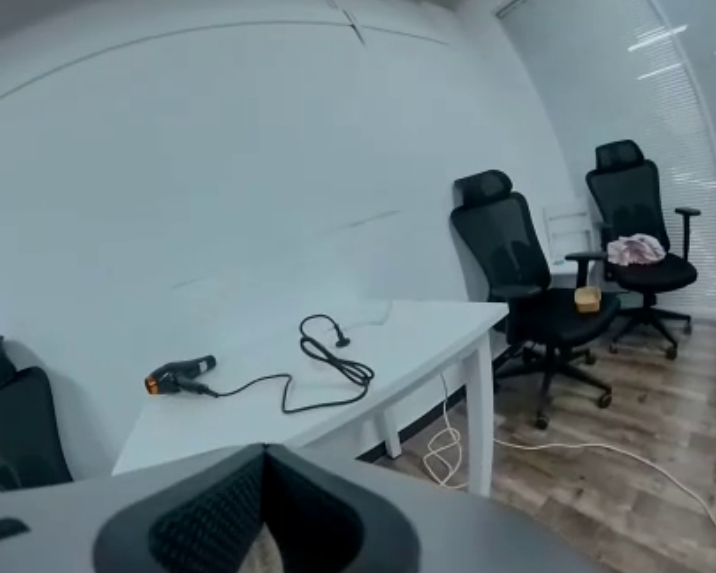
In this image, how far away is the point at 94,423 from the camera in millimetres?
556

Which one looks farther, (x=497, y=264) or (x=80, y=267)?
(x=497, y=264)

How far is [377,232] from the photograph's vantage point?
47.39 inches

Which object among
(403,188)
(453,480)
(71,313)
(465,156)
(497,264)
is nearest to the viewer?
(71,313)

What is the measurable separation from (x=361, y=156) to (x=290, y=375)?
1018 millimetres

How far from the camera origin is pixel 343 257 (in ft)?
3.635

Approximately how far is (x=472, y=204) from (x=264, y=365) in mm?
1379

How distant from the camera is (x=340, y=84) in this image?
3.849ft

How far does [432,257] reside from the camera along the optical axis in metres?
1.375

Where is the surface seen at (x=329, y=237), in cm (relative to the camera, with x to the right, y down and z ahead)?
(-10.9, -19.6, 107.8)

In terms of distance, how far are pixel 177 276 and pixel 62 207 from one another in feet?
1.659

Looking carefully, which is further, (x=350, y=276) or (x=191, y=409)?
(x=350, y=276)

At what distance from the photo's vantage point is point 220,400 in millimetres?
521

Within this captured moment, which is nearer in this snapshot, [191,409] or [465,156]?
[191,409]

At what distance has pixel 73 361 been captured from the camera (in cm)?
54.0

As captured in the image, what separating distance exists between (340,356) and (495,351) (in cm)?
147.7

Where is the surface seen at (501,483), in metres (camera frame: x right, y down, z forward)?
(0.614, 0.733, 0.893)

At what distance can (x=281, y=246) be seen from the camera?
38.22 inches

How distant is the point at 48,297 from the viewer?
0.506 meters

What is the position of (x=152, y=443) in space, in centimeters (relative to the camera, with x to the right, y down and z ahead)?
(-39.2, 31.5, 37.0)

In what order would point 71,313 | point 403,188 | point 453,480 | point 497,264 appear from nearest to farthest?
1. point 71,313
2. point 453,480
3. point 403,188
4. point 497,264

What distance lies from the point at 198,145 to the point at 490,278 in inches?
57.49

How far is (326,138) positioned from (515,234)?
1117 millimetres
